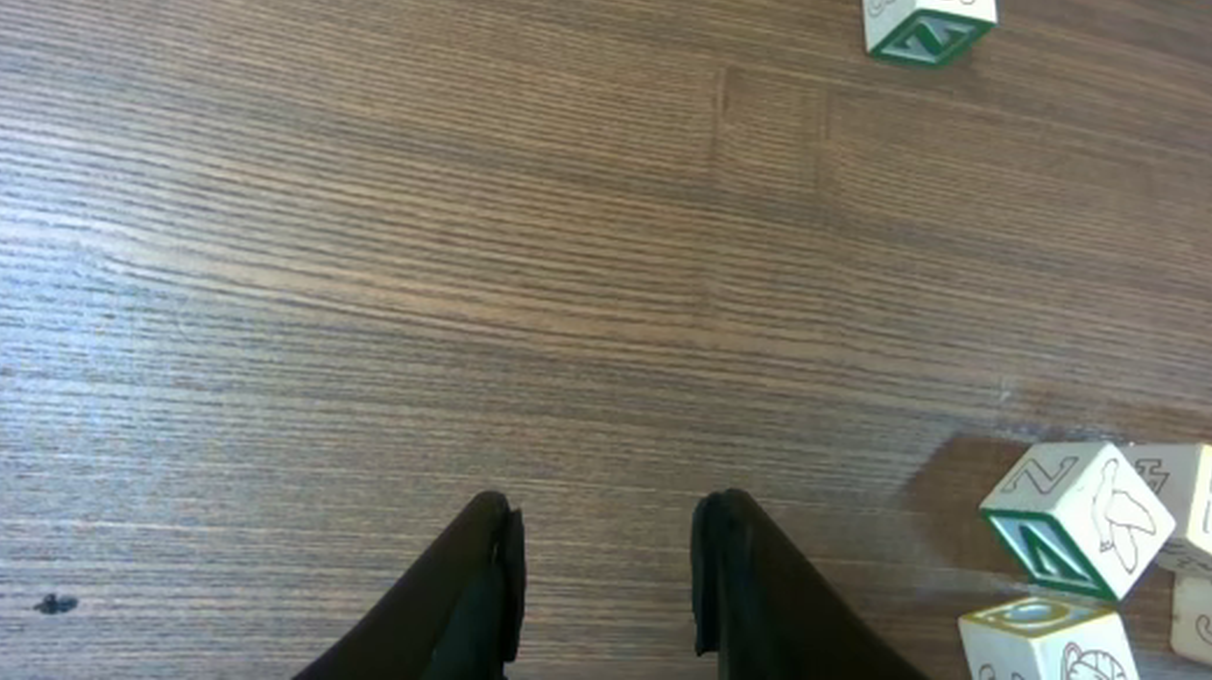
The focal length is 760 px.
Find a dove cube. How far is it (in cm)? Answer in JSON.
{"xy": [1080, 520], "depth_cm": 19.9}
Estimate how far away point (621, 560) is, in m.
0.197
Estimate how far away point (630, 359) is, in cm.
21.2
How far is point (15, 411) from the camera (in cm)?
17.3
